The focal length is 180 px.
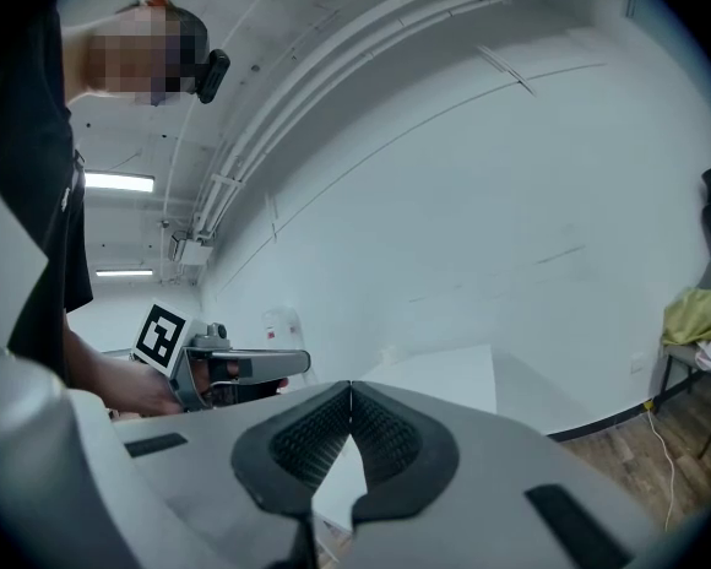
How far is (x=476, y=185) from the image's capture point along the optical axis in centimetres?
80.3

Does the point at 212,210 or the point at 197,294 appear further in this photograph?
the point at 197,294

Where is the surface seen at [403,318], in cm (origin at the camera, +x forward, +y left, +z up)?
(106.8, -28.7, -20.0)

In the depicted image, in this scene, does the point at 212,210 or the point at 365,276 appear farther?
the point at 212,210

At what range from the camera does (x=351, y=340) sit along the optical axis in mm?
1290

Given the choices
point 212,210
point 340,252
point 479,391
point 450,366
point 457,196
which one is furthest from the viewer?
point 212,210

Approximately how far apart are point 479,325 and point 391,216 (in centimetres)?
79.4

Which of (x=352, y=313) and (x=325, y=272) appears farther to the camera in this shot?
(x=325, y=272)

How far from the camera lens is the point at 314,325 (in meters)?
1.494

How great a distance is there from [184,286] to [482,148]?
5.588 metres

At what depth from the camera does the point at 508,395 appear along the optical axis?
0.728 meters

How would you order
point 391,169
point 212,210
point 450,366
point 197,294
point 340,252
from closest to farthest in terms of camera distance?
1. point 450,366
2. point 391,169
3. point 340,252
4. point 212,210
5. point 197,294

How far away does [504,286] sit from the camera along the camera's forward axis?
76.1cm

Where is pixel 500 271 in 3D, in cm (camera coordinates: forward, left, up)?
(76.9, -70.9, 6.2)

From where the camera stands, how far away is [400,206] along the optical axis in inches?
41.38

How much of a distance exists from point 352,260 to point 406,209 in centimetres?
48.4

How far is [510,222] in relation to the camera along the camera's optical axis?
72.4cm

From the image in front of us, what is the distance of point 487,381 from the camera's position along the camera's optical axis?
1.537 ft

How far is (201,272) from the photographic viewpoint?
3.437 m

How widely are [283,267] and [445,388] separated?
160.0 centimetres

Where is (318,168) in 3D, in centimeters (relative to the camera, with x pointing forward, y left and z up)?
(141.3, 31.8, 99.0)

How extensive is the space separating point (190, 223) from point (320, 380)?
2.839 metres

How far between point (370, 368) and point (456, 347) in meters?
0.589
